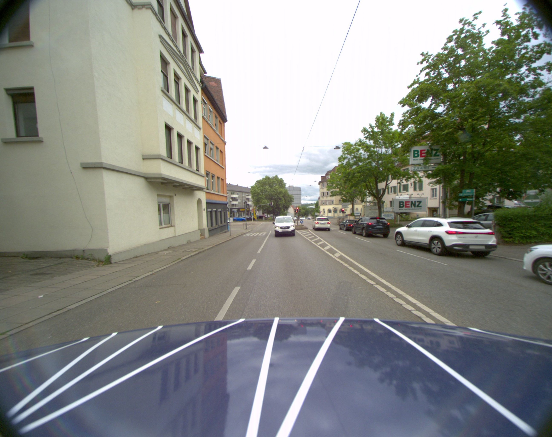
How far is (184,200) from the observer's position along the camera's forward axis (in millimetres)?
13200

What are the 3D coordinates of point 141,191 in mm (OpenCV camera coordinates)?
(-6365, -1346, 9131)

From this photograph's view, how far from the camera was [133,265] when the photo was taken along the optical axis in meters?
7.56

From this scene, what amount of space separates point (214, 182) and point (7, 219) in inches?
558

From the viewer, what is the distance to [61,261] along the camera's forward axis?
7.16 metres

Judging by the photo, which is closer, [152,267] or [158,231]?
[152,267]

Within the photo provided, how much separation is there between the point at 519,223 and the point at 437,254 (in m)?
5.19

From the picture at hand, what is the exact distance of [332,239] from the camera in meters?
14.6

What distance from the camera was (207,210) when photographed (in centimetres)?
1777

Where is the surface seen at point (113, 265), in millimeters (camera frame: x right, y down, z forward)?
(-6177, 1680, 7319)

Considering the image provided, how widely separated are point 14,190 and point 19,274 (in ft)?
11.4

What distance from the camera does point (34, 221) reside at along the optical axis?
7.16 meters

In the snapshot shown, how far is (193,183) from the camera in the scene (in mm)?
12907

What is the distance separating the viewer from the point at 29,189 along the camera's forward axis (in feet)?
23.2

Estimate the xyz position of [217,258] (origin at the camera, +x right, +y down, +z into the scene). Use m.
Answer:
(-2.71, 1.73, 8.83)

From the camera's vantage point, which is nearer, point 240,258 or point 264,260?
point 264,260

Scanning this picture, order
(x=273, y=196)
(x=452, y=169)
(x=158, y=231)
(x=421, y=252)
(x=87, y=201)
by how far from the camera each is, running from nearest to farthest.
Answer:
(x=87, y=201) → (x=421, y=252) → (x=158, y=231) → (x=452, y=169) → (x=273, y=196)

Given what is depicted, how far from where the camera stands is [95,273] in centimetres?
647

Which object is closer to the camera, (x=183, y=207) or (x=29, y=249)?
(x=29, y=249)

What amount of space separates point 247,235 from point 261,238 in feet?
16.2

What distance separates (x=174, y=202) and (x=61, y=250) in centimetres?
547

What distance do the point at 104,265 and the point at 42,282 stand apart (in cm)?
162

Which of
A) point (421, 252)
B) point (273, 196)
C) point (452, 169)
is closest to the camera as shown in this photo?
point (421, 252)
